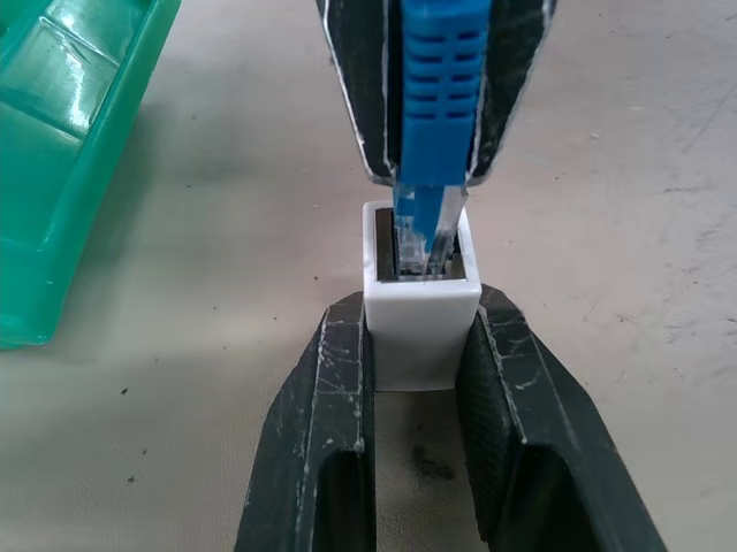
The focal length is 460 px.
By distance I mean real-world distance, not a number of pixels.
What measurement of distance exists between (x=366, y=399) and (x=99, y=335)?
0.260 feet

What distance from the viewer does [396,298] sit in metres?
0.07

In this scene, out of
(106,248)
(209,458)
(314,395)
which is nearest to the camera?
(314,395)

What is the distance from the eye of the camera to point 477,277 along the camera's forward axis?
7.3 cm

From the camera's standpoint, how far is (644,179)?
0.411ft

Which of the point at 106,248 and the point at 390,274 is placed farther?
the point at 106,248

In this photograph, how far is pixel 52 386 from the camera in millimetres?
103

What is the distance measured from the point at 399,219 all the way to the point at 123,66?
0.352 feet

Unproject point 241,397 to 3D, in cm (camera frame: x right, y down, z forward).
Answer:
(-2.7, 2.6, 9.7)

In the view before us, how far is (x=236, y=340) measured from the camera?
0.10m

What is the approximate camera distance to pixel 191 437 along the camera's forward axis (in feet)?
0.31

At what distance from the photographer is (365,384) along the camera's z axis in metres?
0.07

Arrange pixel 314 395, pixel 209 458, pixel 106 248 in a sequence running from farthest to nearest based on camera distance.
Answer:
pixel 106 248 > pixel 209 458 > pixel 314 395

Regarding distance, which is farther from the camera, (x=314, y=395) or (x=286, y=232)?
(x=286, y=232)

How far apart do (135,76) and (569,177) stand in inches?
5.04

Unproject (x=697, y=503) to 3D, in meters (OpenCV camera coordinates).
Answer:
(0.059, 0.041, 0.081)

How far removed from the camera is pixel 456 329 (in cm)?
7.8

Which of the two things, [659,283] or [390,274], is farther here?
[659,283]

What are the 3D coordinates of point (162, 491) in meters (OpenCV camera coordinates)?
(-0.040, 0.042, 0.088)

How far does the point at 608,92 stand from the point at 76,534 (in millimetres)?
185

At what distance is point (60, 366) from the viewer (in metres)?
0.11

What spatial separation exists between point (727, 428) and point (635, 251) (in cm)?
4.4

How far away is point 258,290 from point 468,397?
5.8 cm
